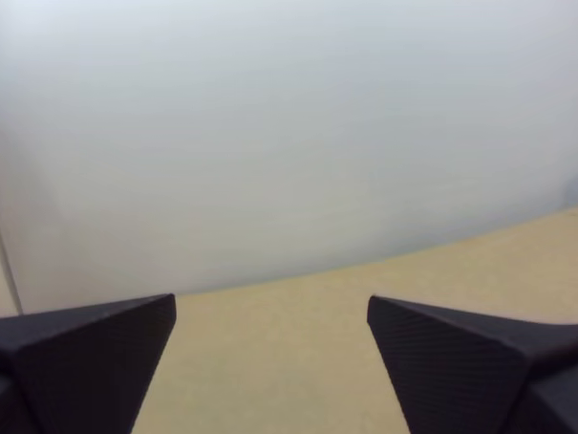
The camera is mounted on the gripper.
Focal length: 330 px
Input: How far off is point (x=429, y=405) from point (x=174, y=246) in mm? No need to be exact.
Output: Approx. 556 mm
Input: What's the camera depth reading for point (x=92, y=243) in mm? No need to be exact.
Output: Approx. 555 mm
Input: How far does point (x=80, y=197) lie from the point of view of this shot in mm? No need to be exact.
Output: Approx. 539 mm
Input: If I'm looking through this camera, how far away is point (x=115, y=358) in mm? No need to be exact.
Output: Approx. 67 mm
